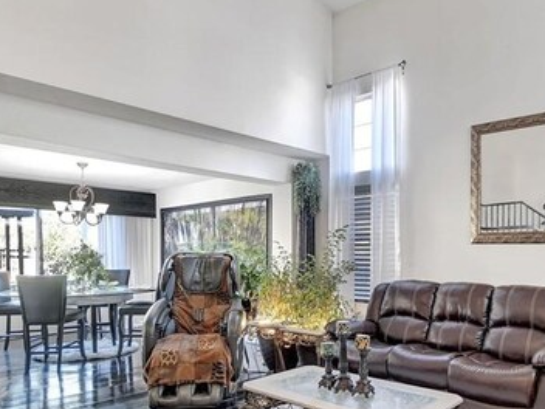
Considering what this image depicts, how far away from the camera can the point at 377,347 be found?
3632 millimetres

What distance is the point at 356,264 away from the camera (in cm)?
508

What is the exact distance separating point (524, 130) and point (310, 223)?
2.70 metres

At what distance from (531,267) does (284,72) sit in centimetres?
328

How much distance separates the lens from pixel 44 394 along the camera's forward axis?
14.0ft

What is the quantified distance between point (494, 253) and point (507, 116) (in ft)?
4.15

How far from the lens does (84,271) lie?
6.22 meters

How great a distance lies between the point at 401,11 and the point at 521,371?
12.9 ft

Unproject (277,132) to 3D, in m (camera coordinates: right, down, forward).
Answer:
(0.09, -0.76, 5.06)

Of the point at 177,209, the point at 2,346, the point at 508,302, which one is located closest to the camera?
the point at 508,302

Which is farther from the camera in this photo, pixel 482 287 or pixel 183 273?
pixel 183 273

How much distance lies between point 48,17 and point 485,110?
360 cm

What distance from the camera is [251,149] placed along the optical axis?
214 inches

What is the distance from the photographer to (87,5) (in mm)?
3950

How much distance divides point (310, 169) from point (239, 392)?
2774 mm

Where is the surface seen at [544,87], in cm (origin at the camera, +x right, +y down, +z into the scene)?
(238, -103, 372)

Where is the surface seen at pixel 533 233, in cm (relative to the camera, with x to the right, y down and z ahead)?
(229, 24, 364)

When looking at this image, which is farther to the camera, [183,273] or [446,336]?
[183,273]

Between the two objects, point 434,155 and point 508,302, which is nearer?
point 508,302

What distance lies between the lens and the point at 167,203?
29.2ft

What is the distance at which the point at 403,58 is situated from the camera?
492 cm

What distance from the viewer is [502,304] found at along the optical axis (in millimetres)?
3336

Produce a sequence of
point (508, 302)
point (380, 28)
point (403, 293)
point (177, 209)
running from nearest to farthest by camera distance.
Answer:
point (508, 302) → point (403, 293) → point (380, 28) → point (177, 209)
